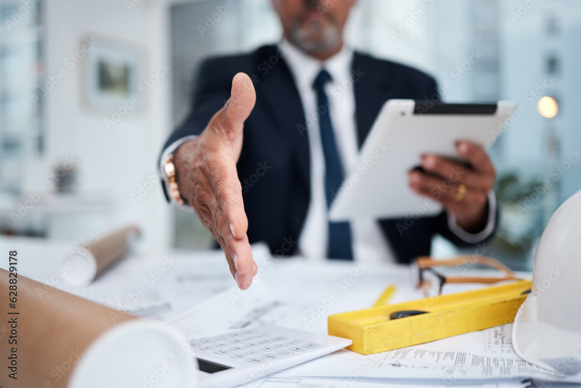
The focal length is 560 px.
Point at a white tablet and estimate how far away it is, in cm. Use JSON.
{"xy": [406, 152], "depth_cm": 72.3}
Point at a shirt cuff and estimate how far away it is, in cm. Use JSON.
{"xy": [162, 170], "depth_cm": 68.0}
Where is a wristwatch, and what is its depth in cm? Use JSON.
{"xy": [172, 180], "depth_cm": 64.1}
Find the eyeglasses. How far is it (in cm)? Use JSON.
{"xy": [439, 279], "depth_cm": 64.3}
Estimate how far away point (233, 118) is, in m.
0.507
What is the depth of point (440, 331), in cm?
50.2
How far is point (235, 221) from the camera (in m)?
0.448
